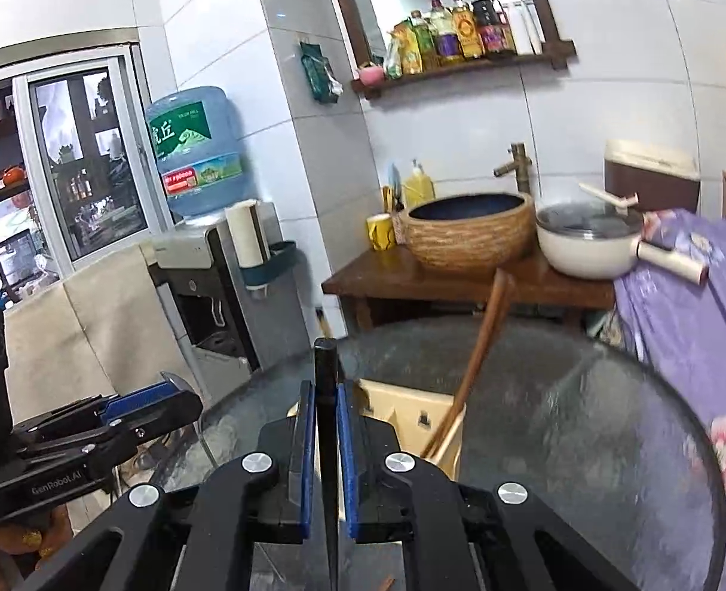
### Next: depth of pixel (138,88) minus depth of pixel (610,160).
0.199 meters

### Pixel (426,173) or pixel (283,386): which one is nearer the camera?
Pixel (283,386)

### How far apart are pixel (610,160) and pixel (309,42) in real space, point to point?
0.969 meters

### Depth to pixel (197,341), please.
1.193 meters

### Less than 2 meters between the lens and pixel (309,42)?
Yes

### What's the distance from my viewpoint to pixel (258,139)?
1.029 meters

